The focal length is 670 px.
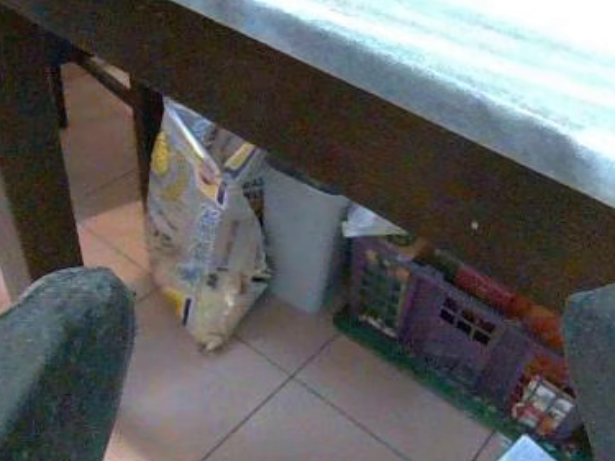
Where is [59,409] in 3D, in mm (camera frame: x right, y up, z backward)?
(-27, -20, -72)

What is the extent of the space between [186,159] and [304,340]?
360 mm

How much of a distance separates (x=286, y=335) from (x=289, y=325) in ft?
0.066

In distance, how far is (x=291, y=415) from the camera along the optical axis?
0.922 metres

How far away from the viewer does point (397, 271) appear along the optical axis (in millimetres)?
927

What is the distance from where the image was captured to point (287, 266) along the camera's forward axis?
1022mm

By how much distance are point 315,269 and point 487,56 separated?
775mm

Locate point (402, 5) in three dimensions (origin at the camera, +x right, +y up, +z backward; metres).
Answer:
(0.036, 0.085, -0.259)

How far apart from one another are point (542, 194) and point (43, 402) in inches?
7.62

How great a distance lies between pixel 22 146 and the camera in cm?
56.9

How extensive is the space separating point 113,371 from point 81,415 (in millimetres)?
12

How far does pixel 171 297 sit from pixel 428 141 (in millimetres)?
805

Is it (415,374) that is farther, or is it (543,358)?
(415,374)

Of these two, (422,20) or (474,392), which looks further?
(474,392)

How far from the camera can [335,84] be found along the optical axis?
0.865 ft

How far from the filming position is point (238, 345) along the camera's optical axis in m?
1.005

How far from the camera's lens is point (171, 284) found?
0.996 m

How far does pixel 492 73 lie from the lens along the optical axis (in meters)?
0.227

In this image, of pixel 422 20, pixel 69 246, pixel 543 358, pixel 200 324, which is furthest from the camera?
pixel 200 324

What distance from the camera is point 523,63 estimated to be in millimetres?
233

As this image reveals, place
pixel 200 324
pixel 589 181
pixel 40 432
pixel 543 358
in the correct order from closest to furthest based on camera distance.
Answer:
pixel 40 432
pixel 589 181
pixel 543 358
pixel 200 324

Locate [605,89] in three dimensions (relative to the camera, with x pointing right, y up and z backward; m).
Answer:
(0.099, 0.047, -0.225)
